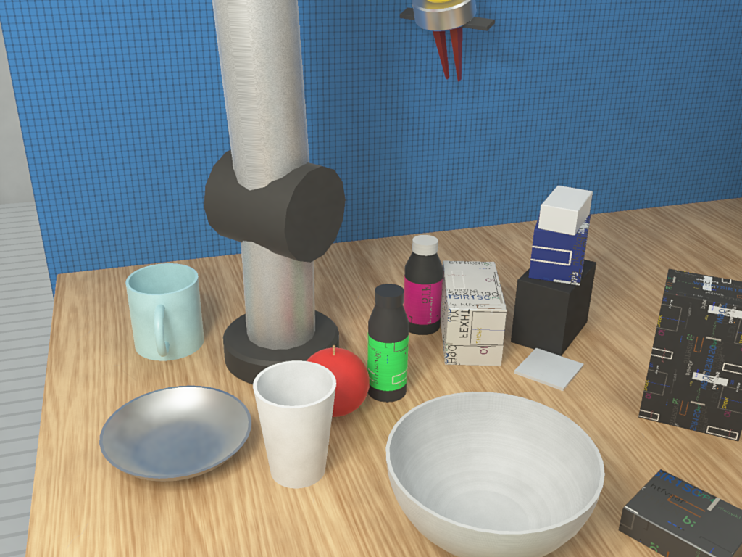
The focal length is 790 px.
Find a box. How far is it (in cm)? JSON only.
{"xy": [697, 357], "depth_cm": 77.3}
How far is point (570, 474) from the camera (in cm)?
69.2
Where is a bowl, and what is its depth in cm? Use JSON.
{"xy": [175, 433], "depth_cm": 78.8}
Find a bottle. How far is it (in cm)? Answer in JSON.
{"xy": [423, 286], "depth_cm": 93.9}
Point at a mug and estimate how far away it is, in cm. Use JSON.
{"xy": [165, 311], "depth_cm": 88.4}
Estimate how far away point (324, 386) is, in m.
0.73
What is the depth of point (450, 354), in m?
0.90
